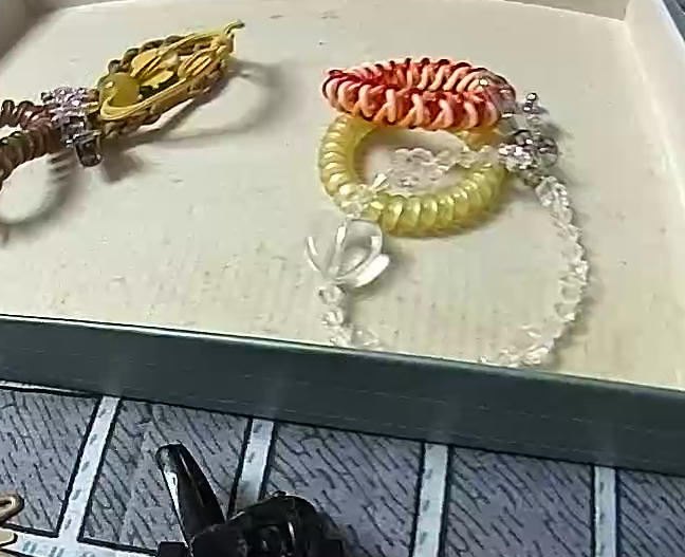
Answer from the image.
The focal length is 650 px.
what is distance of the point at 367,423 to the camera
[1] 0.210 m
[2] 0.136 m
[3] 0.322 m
2

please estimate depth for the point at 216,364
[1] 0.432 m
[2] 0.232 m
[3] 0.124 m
3

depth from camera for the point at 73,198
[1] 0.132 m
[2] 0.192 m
2

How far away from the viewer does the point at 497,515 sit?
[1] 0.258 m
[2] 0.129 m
2

